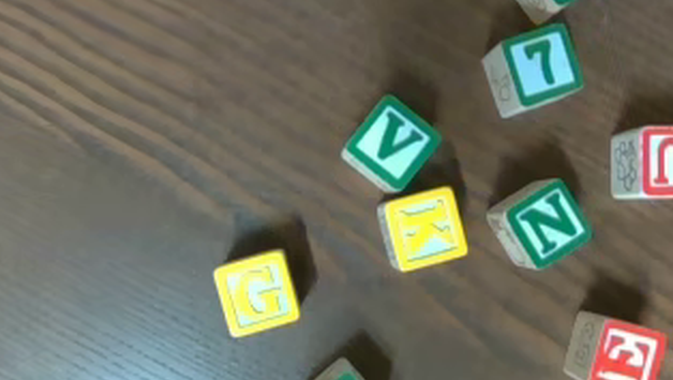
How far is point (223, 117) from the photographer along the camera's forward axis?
32.1cm

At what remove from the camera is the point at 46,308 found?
31.3 centimetres

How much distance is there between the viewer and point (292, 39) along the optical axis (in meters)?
0.325

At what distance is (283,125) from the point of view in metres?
0.323

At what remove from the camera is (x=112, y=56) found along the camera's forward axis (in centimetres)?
32.0

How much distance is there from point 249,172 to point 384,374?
11.2 cm

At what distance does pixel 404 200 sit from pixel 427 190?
3.5cm

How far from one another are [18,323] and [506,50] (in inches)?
9.75

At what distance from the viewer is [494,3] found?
331 millimetres

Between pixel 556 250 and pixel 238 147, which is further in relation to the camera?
pixel 238 147

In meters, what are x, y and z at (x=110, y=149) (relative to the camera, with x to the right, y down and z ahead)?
(-0.103, -0.018, 0.318)

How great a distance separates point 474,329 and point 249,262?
4.41 inches

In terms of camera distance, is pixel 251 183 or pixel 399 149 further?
pixel 251 183

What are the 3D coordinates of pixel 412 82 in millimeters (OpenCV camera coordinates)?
(35, -49, 327)

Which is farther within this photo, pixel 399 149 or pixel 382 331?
pixel 382 331

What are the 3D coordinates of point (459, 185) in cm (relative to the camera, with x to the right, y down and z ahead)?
(5.7, -0.2, 32.6)

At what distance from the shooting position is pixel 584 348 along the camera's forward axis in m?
0.309

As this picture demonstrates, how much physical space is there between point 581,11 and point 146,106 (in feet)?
0.680

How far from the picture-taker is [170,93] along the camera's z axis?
1.052ft

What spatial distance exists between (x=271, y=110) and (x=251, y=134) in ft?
0.046

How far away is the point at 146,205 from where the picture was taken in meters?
0.317
